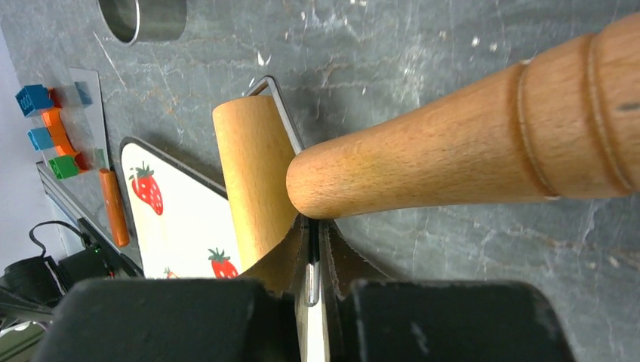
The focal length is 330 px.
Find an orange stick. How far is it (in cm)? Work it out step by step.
Location: (115, 205)
Opposite edges: (105, 168), (122, 247)
Span in the image = sqrt((122 - 105)**2 + (247 - 168)**2) = 81 px
Physical span ~ 11.4 cm
Distance = focal length * physical span / span in the image = 330 * 11.4 / 81 = 46.4 cm
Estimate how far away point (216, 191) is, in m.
0.26
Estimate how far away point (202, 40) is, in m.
0.23
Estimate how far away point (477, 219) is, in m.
0.15
